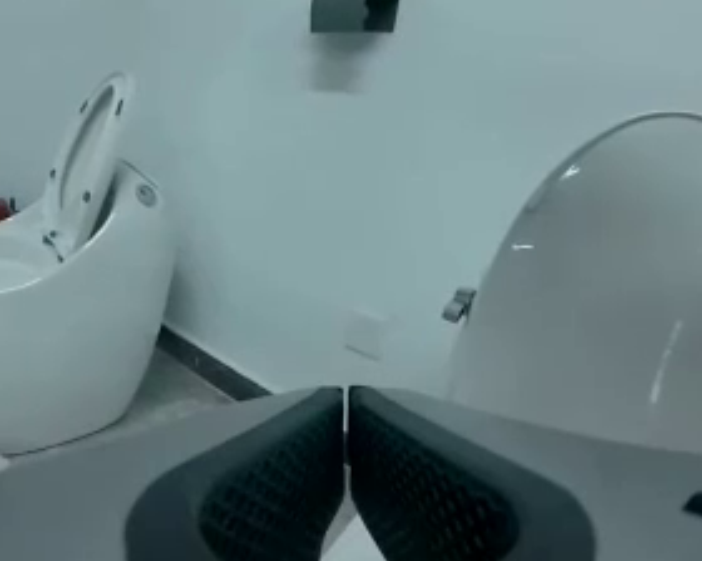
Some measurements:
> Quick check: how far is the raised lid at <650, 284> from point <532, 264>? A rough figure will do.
I'd say 14 centimetres.
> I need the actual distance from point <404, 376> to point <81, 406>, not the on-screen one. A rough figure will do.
About 73 centimetres apart.
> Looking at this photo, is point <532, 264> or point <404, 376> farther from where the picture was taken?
point <404, 376>
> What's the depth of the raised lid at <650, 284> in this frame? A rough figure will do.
Depth: 36 centimetres.
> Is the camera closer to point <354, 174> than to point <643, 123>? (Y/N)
N
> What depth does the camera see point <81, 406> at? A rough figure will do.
Looks like 75 centimetres.
